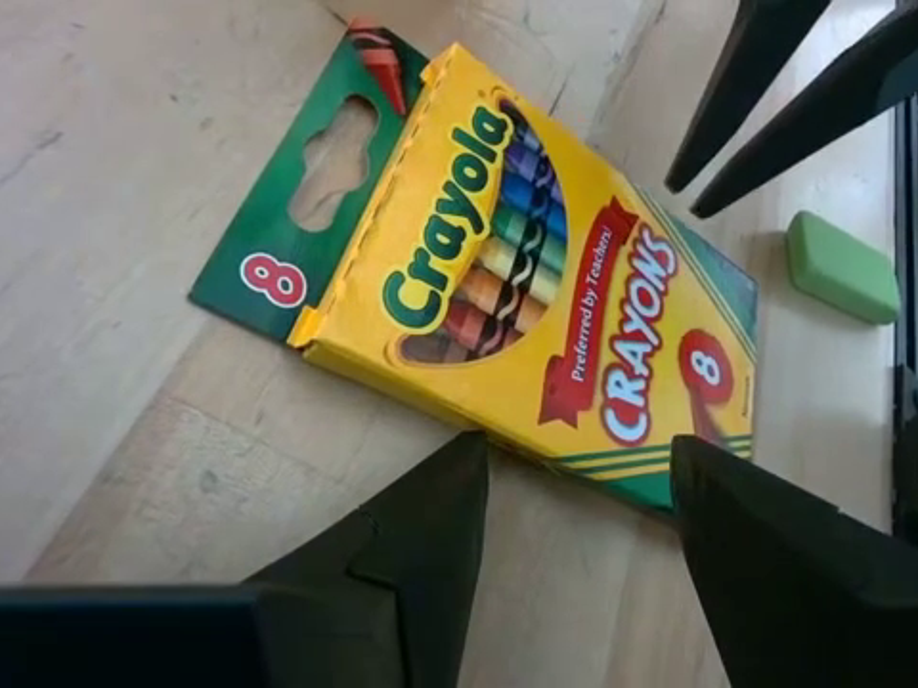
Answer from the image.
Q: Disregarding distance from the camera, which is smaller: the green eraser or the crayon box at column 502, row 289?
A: green eraser
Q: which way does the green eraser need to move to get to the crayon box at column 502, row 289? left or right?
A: left
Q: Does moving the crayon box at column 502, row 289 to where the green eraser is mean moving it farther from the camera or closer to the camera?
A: farther
